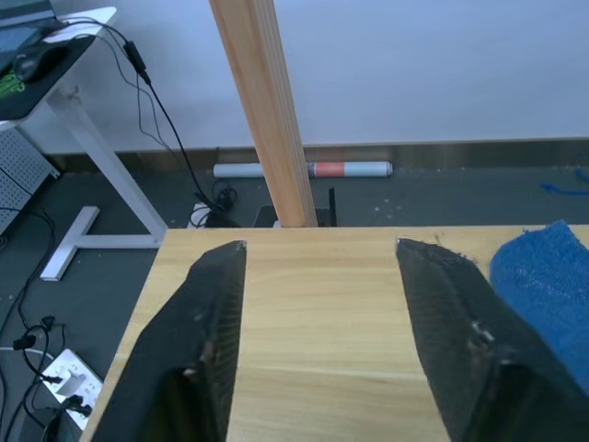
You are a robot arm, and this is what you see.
depth of point (248, 423) (meters):
0.20
point (48, 395) depth (from camera) (meters):
1.00
point (354, 270) distance from viewpoint (meters):
0.24
foreground pick, point (578, 276) vs point (30, 342):
point (578, 276)
